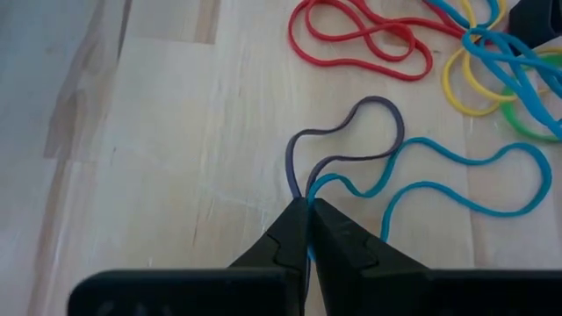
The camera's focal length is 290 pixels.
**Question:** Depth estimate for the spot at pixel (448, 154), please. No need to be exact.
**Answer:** I'd say 14cm.

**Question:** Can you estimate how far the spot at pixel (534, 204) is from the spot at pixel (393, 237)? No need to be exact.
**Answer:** Just about 8cm.

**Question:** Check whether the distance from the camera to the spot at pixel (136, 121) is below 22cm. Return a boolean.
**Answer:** true

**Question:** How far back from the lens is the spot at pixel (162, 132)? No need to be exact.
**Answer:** 13cm from the camera.

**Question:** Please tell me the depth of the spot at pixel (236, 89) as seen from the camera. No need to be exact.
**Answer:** About 14cm from the camera.

